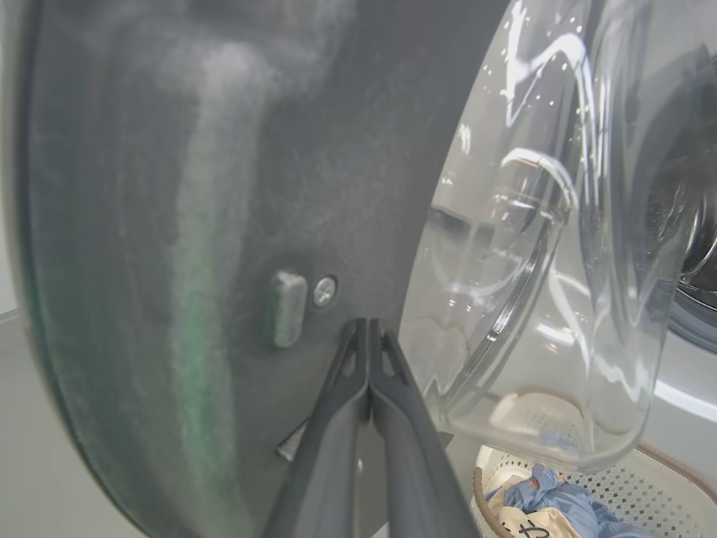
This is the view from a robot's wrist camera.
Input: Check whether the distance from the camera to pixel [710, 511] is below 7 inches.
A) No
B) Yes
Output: A)
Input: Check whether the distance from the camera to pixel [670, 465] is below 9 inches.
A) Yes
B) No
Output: B)
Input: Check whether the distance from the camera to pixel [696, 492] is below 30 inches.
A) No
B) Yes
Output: B)
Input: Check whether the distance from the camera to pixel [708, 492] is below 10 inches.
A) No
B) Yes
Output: A)
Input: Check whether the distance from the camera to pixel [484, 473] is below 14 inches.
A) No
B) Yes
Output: A)
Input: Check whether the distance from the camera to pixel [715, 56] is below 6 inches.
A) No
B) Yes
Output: A)
